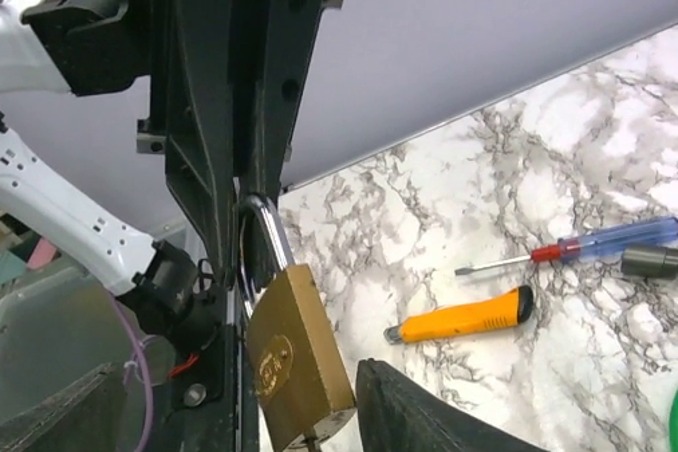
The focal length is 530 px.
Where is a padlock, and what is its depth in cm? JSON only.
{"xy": [303, 386], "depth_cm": 17.7}
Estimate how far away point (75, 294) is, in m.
0.909
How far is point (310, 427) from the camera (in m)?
0.176
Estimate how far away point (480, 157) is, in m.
0.649
